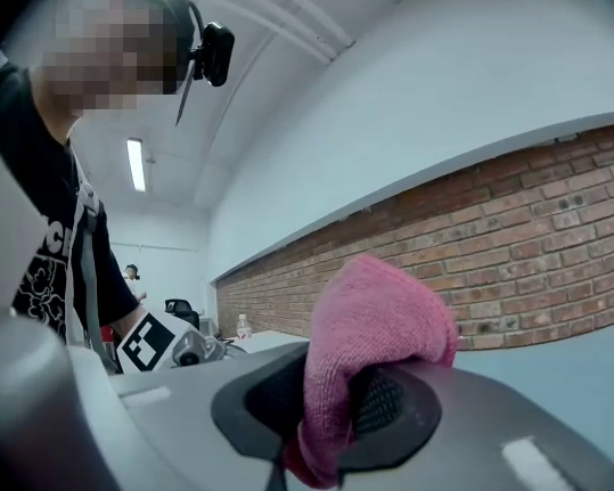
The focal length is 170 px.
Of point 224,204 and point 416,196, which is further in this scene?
point 224,204

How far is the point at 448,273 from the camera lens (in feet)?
1.642

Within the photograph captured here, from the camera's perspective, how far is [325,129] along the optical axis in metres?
0.990

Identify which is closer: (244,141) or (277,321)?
(277,321)

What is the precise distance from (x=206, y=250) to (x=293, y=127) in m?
3.761

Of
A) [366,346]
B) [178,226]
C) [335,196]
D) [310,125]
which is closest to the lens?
[366,346]

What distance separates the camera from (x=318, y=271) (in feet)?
3.530

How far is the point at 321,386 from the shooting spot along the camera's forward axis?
7.0 centimetres

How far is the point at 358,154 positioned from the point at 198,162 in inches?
123.52

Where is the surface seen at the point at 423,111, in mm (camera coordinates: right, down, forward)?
(445, -562, 508)

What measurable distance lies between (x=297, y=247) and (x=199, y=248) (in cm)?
373.1

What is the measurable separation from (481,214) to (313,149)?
0.983 metres

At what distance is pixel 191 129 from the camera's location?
2.082 m

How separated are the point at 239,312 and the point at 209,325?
1785 mm

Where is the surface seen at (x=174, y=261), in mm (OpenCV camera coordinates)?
(-3084, 317, 3577)

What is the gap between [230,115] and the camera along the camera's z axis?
198.9cm

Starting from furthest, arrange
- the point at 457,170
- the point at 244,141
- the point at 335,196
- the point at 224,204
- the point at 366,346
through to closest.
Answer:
1. the point at 224,204
2. the point at 244,141
3. the point at 335,196
4. the point at 457,170
5. the point at 366,346

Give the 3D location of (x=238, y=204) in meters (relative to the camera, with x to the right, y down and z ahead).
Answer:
(-0.908, -0.545, 2.233)

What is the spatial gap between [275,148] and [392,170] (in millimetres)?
1318

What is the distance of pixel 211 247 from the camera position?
3680 millimetres

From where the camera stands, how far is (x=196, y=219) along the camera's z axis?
4.117 metres

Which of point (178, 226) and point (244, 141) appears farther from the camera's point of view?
point (178, 226)

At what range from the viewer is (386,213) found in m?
0.743
